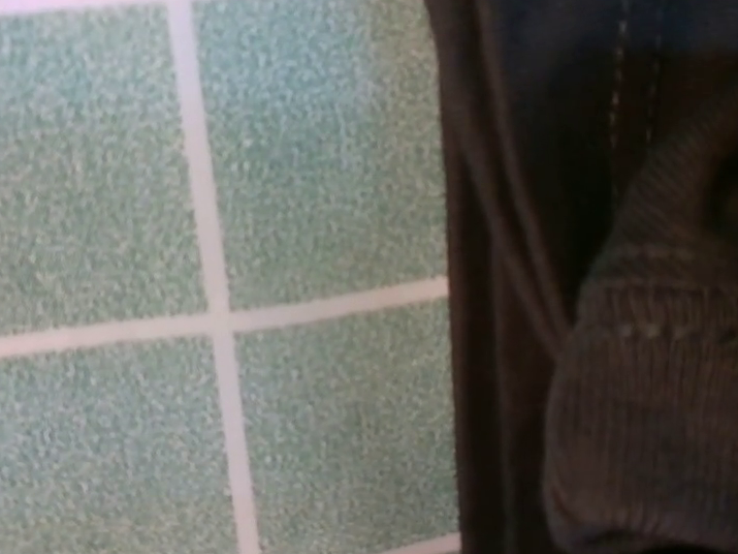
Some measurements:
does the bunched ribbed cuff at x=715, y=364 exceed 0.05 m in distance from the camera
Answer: Yes.
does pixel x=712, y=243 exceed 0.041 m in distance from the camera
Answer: Yes.
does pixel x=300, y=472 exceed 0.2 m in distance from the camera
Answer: No.
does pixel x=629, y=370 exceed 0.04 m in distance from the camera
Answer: Yes.
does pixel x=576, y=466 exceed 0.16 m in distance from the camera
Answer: No.
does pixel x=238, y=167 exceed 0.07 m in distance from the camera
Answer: Yes.
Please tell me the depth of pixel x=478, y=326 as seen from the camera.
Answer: 0.114 m.
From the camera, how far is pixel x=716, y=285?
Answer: 0.082 m.
